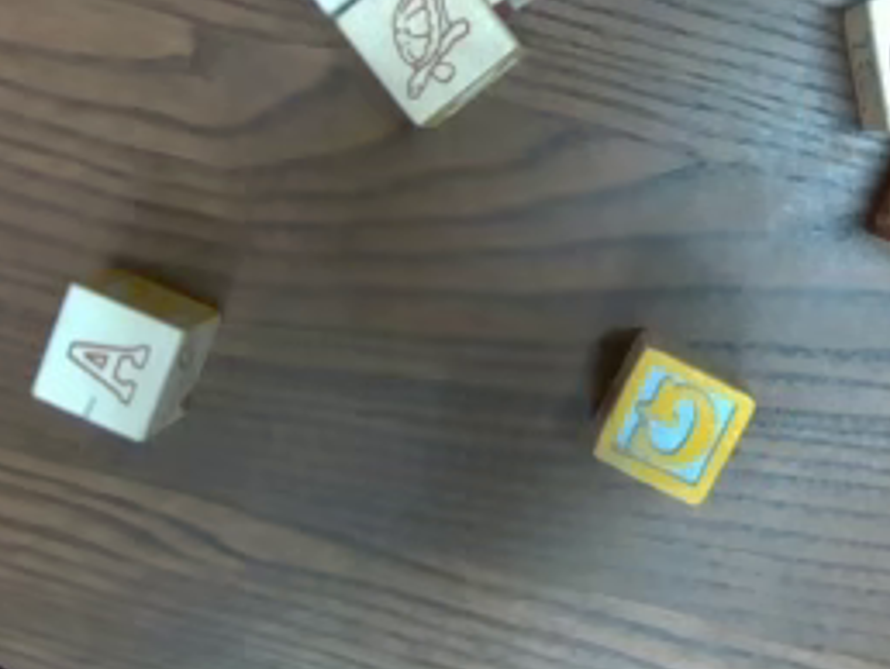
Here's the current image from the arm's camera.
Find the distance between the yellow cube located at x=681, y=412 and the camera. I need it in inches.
about 10.4 inches
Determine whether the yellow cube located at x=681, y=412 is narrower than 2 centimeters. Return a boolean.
false
